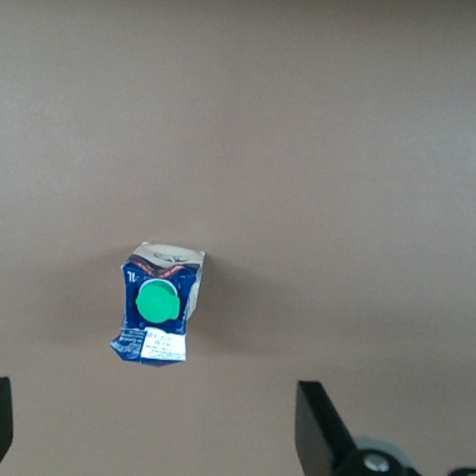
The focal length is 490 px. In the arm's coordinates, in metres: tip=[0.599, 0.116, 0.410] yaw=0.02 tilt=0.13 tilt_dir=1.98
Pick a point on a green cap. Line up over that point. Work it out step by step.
Green cap: pixel (158, 299)
Where the gripper would land: (188, 290)
Gap right in the image ≈ -0.024 m
Gap up in the image ≈ -0.006 m
Image right, in the arm's axes = (cos(yaw), sin(yaw)) = (cos(0.02), sin(0.02)) = (1.000, 0.020)
Image up, in the arm's axes = (-sin(yaw), cos(yaw)) = (-0.020, 1.000)
Move = gap right * image right + gap up * image up = -0.024 * (1.000, 0.020) + (-0.006) * (-0.020, 1.000) = (-0.024, -0.006) m
Target = tip + move = (0.599, 0.116) + (-0.024, -0.006) = (0.575, 0.110) m
Distance to move = sqrt((-0.024)^2 + (-0.006)^2) = 0.025 m
Lined up already (within 0.02 m)? 0.025 >= 0.02, so no
